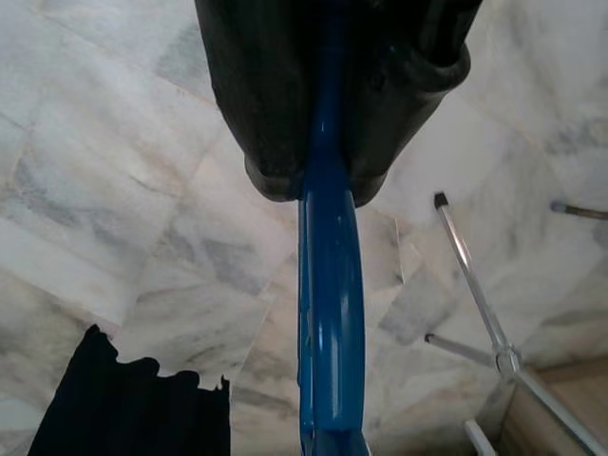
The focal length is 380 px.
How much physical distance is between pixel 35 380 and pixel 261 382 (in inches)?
22.82

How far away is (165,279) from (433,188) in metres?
0.647

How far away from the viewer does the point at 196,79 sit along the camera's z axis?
0.669 metres

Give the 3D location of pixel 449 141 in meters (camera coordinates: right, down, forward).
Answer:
(0.311, -0.204, 0.808)

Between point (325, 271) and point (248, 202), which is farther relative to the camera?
point (248, 202)

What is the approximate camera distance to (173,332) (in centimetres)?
94.6

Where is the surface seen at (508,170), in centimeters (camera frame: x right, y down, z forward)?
(47.1, -15.1, 86.7)

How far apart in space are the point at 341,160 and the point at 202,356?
1.027 metres

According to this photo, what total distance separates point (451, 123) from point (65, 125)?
29.51 inches

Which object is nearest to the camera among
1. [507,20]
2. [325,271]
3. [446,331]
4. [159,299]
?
[325,271]

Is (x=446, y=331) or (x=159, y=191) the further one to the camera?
(x=446, y=331)

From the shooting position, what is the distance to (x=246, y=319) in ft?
3.168

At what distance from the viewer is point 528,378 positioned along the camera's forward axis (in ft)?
2.252

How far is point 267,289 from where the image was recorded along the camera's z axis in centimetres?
92.7

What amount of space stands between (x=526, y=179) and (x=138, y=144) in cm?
85.7

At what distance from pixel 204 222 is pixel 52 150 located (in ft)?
1.009

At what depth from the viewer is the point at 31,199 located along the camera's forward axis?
0.731m

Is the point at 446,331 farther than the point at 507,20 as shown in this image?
Yes

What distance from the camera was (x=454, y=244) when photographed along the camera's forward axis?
2.711 feet

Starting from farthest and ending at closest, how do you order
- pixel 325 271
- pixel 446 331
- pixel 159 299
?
1. pixel 446 331
2. pixel 159 299
3. pixel 325 271

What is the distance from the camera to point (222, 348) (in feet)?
3.285

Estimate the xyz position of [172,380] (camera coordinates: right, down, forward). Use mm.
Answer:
(-274, 299, 777)

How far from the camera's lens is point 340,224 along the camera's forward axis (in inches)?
2.74
